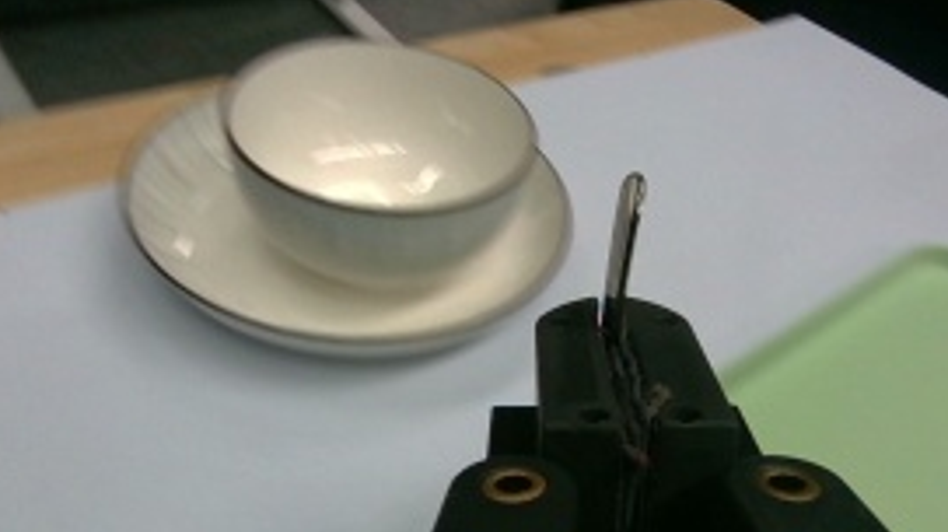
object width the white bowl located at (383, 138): 10.8 cm
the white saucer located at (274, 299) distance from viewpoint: 30.0 cm
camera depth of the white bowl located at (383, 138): 32.7 cm
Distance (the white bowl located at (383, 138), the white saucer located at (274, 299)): 8.4 cm
